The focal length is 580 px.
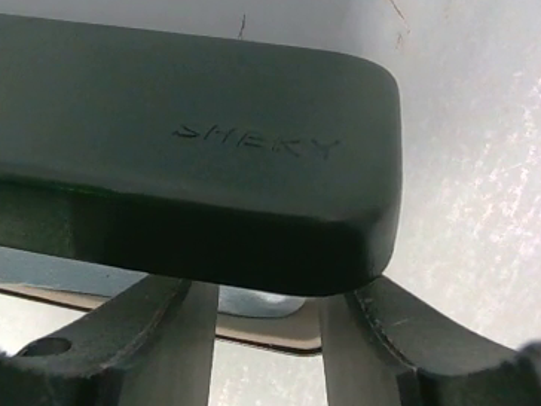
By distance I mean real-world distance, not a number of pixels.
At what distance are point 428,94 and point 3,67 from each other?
3.84 inches

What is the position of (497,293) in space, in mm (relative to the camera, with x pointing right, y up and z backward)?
(62, -25, -161)

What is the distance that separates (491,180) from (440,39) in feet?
0.13

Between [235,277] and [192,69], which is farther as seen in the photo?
[192,69]

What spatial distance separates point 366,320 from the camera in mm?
89

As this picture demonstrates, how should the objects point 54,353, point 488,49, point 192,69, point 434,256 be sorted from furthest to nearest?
1. point 434,256
2. point 488,49
3. point 192,69
4. point 54,353

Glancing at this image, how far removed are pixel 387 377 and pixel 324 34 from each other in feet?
0.34

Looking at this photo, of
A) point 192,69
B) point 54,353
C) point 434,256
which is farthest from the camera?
point 434,256

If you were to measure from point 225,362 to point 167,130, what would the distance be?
0.363ft

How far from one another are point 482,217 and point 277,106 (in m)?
0.08

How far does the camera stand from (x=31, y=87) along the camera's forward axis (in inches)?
4.03

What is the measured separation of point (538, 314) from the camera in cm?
16.1

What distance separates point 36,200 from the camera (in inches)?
3.19

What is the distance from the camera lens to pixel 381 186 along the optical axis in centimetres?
8.5

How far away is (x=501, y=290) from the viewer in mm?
161

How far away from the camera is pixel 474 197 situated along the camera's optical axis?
0.15m

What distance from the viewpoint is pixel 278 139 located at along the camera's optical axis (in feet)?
0.31

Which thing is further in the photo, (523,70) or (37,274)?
(37,274)

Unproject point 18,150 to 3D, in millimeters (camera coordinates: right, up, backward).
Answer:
(-36, 8, -84)

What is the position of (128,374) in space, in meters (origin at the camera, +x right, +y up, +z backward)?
(-0.015, -0.018, -0.062)

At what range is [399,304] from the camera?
3.73 inches

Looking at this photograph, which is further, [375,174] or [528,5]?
[528,5]

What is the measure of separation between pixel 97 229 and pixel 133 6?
0.09m
